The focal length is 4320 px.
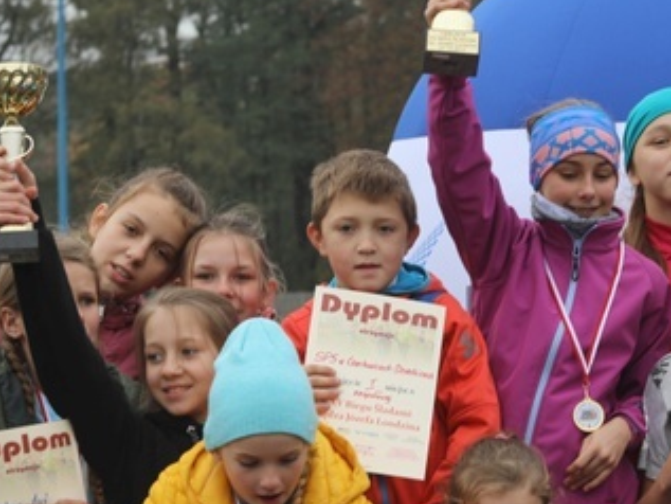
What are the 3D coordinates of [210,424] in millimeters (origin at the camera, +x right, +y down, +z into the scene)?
(-298, 412, 10352)

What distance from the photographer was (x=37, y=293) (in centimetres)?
1123

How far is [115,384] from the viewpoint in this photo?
11.7m

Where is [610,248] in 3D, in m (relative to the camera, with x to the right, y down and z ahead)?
(0.78, -0.01, 12.23)

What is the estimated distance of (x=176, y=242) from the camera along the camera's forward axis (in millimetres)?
13139

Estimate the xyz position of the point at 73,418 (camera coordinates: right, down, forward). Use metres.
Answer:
(-0.70, 0.44, 11.52)

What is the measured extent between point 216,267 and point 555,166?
1.10m

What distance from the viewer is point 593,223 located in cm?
1206

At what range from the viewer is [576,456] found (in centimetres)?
1181

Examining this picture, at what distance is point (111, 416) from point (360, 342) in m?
0.70

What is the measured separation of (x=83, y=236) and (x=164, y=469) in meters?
2.17

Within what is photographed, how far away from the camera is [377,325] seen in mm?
11610

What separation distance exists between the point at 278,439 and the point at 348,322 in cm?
141

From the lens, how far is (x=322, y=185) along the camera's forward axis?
1203 cm

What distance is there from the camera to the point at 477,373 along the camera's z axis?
11792 mm

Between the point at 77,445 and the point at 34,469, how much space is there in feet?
0.54

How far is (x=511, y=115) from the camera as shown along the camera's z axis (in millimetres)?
18010

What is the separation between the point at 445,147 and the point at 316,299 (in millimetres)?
653
